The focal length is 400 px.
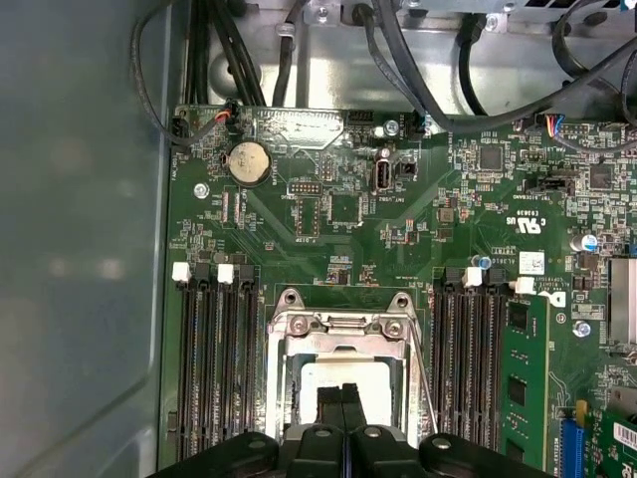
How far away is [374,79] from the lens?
0.707ft

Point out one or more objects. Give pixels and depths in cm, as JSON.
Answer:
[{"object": "green motherboard", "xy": [418, 239], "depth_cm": 19.9}]

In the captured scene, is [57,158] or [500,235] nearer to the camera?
[57,158]

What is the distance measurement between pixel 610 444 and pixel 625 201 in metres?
0.118

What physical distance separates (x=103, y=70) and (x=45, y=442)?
0.122m

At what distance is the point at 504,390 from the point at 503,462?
0.105 metres

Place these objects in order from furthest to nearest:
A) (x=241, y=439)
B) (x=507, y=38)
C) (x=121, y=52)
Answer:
(x=507, y=38) → (x=121, y=52) → (x=241, y=439)

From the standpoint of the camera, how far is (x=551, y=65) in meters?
0.218

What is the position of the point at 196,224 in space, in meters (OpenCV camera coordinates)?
(-0.060, -0.009, 0.198)

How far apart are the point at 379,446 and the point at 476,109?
0.576ft

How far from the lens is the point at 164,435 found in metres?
0.193

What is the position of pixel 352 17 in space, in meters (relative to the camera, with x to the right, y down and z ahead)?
(0.020, -0.123, 0.214)

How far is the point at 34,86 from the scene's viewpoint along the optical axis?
10.5 cm

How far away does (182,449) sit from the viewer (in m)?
0.192

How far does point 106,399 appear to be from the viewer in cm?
14.8

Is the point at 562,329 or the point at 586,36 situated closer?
the point at 562,329

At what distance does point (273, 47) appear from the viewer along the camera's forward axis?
0.714 ft

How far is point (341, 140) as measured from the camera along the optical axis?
0.200 metres
